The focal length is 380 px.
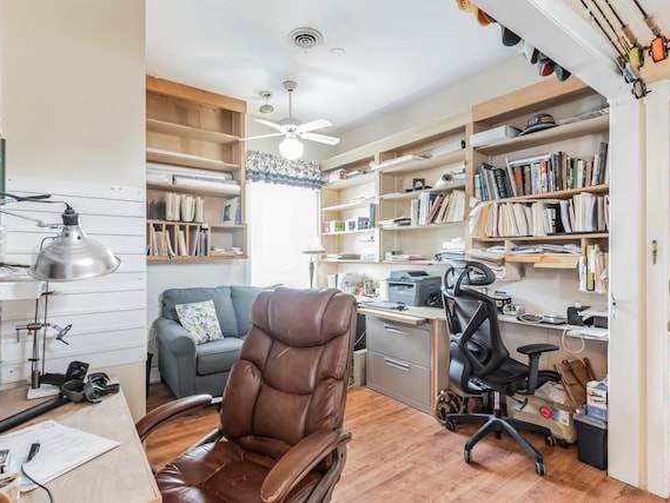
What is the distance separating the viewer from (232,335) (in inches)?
140

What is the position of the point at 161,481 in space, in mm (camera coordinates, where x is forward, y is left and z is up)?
(1311, 601, -797)

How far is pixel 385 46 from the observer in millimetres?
2822

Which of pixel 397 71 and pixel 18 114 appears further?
pixel 397 71

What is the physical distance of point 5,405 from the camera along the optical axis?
4.55ft

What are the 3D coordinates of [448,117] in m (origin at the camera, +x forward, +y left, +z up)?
(3.24, -0.96, 1.14)

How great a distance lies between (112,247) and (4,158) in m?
0.56

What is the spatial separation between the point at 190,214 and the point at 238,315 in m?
1.06

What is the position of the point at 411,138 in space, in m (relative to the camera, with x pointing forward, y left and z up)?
(3.59, -0.72, 1.06)

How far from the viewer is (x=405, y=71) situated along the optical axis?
3216mm

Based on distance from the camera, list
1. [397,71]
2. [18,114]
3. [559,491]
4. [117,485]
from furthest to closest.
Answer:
[397,71], [559,491], [18,114], [117,485]

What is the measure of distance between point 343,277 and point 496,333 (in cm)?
223

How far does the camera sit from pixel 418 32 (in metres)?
2.66

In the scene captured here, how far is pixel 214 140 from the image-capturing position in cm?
390

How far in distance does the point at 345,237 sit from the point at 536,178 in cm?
244

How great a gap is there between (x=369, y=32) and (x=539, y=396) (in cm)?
274

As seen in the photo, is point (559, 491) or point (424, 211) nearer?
point (559, 491)

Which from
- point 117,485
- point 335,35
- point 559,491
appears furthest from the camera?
point 335,35

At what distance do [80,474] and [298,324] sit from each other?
0.84m

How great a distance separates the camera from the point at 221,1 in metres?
2.30

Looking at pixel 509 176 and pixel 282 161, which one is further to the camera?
pixel 282 161

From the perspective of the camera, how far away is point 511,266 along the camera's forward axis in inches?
115

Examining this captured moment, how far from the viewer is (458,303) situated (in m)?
2.33
